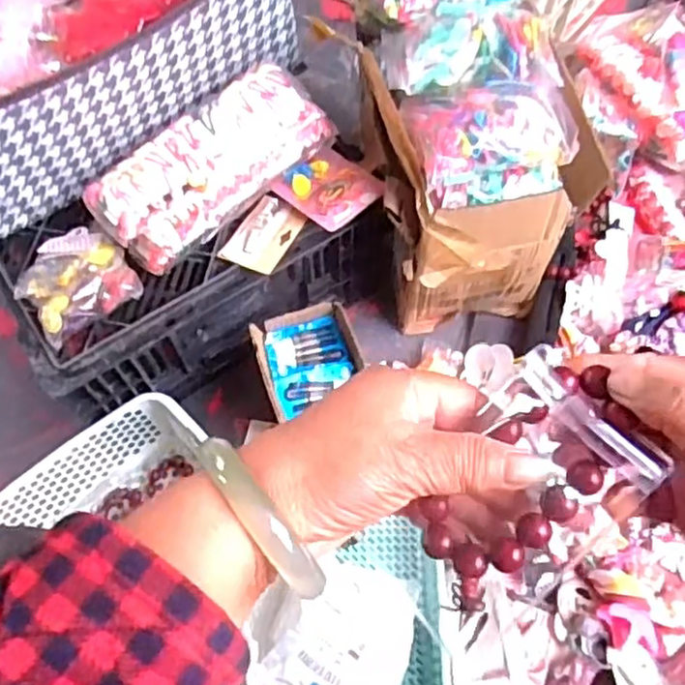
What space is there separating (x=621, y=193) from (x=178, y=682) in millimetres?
875

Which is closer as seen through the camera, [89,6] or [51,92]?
[51,92]

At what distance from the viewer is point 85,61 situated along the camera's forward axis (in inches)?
22.17

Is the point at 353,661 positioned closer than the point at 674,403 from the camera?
No

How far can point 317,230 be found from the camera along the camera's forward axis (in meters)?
0.708

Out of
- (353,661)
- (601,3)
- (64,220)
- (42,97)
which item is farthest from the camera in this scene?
(601,3)

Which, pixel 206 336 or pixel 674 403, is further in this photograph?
pixel 206 336

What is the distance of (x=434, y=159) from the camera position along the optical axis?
0.602 metres

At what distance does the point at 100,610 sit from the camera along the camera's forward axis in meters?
0.230

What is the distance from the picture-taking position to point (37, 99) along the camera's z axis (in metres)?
0.557

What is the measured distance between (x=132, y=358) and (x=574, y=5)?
2.664 feet

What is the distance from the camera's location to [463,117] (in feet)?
2.000

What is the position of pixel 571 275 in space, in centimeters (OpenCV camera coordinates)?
(27.2, -8.0, 83.1)

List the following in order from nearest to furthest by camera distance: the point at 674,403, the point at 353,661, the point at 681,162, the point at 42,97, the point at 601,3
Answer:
the point at 674,403, the point at 42,97, the point at 353,661, the point at 681,162, the point at 601,3

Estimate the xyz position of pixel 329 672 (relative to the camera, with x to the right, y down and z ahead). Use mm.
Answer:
(-11, 285, 604)

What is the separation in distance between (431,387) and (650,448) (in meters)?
0.089

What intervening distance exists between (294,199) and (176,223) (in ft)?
0.414

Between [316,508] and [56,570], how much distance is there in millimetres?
92

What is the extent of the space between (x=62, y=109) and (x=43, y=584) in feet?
1.517

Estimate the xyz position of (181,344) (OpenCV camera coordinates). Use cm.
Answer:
(-16.4, 0.2, 71.2)

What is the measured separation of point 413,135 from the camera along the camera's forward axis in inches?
24.17

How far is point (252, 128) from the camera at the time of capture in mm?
658

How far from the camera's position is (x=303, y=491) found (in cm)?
25.8
